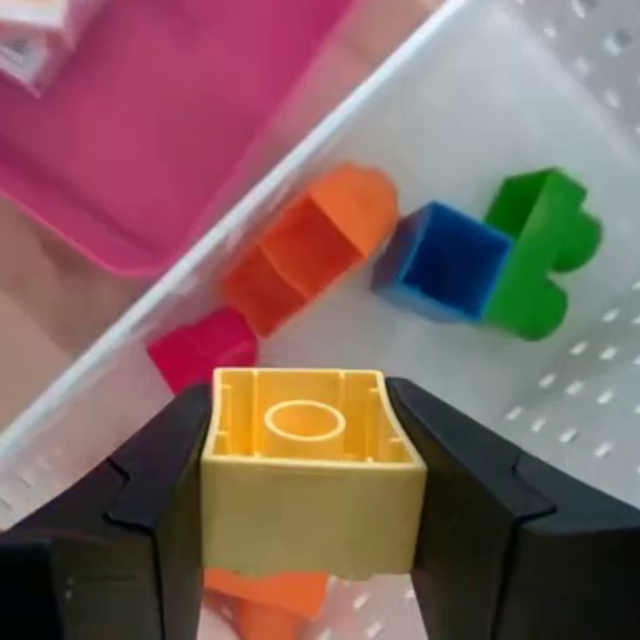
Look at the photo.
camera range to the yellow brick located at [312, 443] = 4in
